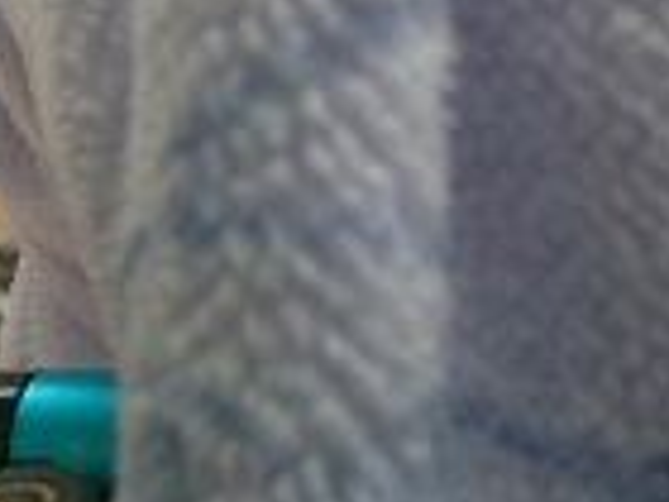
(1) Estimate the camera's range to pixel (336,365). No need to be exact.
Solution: 6 cm
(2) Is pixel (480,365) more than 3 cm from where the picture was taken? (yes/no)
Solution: yes
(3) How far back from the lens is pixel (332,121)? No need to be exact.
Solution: 6 cm
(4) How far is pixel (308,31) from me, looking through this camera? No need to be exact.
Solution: 6 cm
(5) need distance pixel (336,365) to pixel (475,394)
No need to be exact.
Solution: 1 cm
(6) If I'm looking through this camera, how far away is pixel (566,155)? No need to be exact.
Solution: 6 cm
